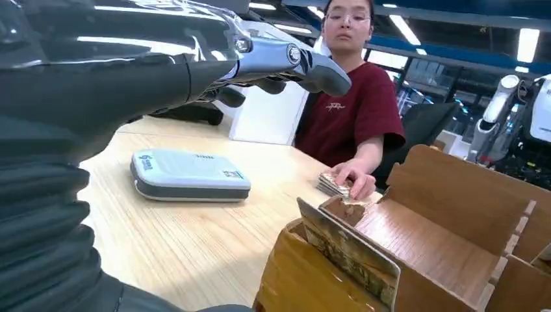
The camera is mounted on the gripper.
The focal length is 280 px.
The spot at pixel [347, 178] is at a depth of 507 millimeters.
